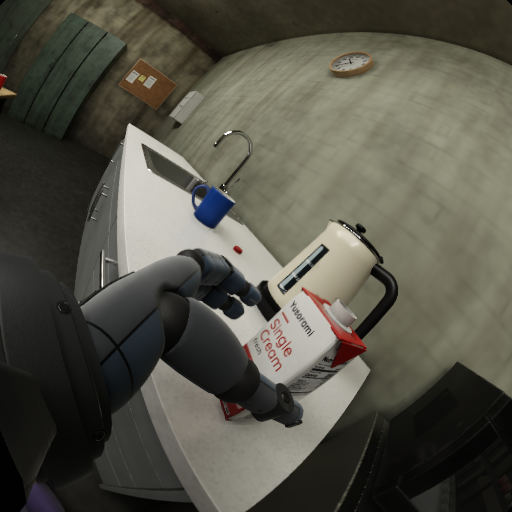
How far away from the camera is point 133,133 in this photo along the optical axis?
1.04 meters

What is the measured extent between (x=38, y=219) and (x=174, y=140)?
5.766ft

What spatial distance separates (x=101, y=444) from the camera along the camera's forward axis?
2.7 cm

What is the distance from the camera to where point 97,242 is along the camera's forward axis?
1.993 feet

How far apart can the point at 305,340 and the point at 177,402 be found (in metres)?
0.11

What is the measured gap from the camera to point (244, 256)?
0.59 metres

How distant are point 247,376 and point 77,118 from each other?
4380mm

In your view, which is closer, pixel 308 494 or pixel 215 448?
pixel 215 448

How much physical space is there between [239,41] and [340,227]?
358.4 centimetres

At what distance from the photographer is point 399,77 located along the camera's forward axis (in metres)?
0.69

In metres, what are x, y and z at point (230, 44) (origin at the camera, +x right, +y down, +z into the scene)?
(-0.407, -3.373, 2.245)

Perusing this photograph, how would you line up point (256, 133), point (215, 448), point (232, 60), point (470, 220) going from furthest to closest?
point (232, 60) → point (256, 133) → point (470, 220) → point (215, 448)

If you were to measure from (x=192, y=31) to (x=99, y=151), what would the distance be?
2.74 metres

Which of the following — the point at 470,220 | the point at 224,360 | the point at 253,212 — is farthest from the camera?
the point at 253,212

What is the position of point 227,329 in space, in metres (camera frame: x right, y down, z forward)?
(-0.011, 0.028, 0.078)

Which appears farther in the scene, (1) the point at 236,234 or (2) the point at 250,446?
(1) the point at 236,234

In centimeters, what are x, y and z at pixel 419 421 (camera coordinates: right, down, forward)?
(35.7, 36.1, 27.3)

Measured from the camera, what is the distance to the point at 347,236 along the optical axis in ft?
1.12

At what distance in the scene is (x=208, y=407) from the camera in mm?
147

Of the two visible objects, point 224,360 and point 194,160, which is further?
point 194,160

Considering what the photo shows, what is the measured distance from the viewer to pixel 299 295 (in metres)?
0.16

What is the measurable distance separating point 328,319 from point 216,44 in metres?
4.41

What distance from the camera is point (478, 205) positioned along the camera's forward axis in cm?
42.2
